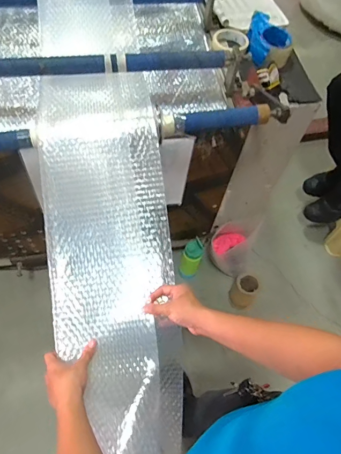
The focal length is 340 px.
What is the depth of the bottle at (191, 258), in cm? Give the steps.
Edges: (198, 238), (184, 279)
Actual size ≈ 17.2 cm
Apparent size = sqrt((198 - 184)^2 + (279 - 238)^2) = 43 px
Depth = focal length * actual size / apparent size = 340 * 17.2 / 43 = 136.0 cm
